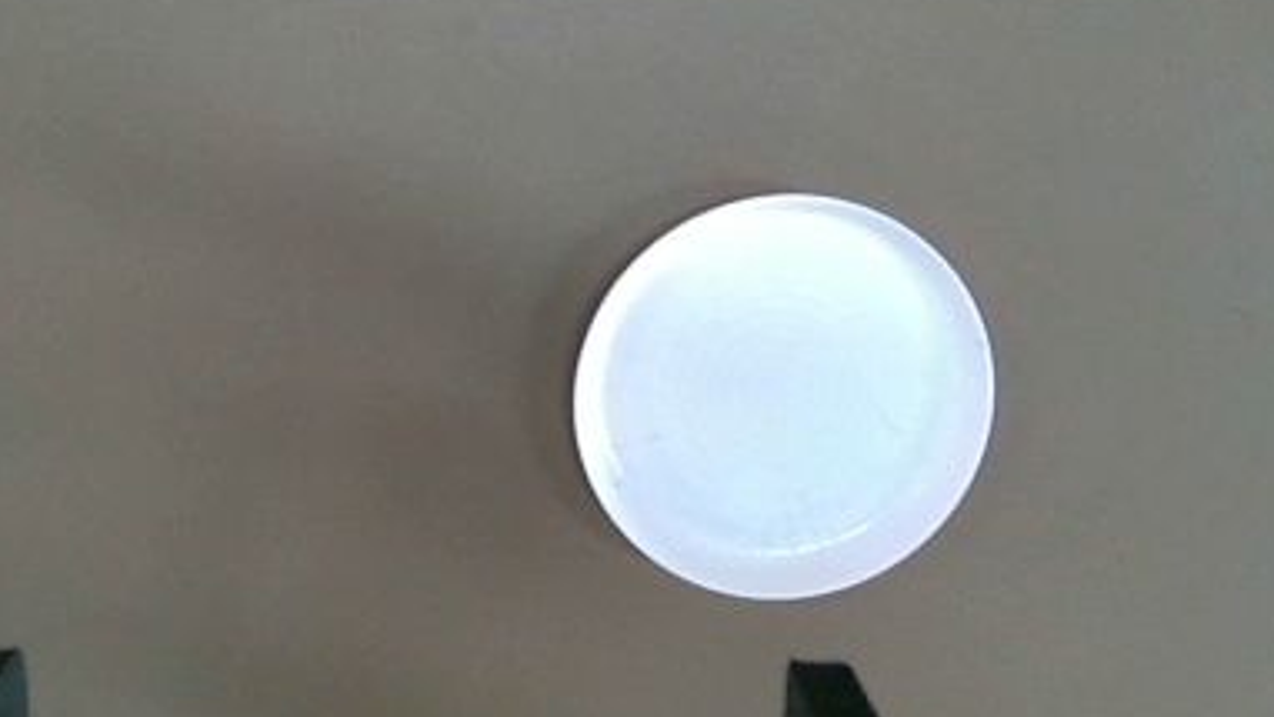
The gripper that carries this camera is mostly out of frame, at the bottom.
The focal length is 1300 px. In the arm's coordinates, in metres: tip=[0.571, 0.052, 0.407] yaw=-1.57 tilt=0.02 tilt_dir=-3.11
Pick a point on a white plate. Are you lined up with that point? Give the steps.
White plate: at (785, 385)
Where the gripper would land: (467, 227)
Gap right in the image ≈ 0.141 m
Gap up in the image ≈ -0.073 m
Image right, in the arm's axes = (cos(yaw), sin(yaw)) = (cos(-1.57), sin(-1.57)) = (0.001, -1.000)
Image up, in the arm's axes = (-sin(yaw), cos(yaw)) = (1.000, 0.001)
Move = gap right × image right + gap up × image up = 0.141 × (0.001, -1.000) + (-0.073) × (1.000, 0.001) = (-0.073, -0.141) m
Goal = tip + move = (0.571, 0.052) + (-0.073, -0.141) = (0.498, -0.089) m
Length of the move = √((-0.073)² + (-0.141)²) = 0.159 m
Lined up (within 0.02 m)? 0.159 ≥ 0.02, so no
